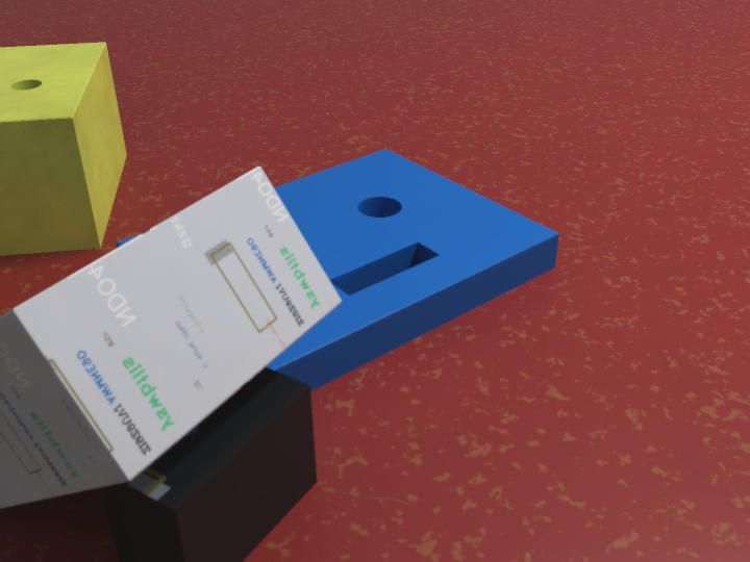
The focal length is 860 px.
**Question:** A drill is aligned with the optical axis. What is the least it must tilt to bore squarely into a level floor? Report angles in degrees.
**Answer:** 57

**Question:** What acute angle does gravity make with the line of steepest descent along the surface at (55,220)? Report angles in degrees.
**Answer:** 0

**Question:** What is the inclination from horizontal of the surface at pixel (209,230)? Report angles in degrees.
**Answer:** 54

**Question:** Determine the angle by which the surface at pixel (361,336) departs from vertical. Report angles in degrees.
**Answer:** 0

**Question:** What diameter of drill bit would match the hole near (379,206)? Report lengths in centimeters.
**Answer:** 2

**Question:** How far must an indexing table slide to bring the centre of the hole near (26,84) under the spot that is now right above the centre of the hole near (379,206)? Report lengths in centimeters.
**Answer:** 17

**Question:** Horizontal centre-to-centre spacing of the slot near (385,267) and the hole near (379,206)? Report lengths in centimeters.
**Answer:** 5

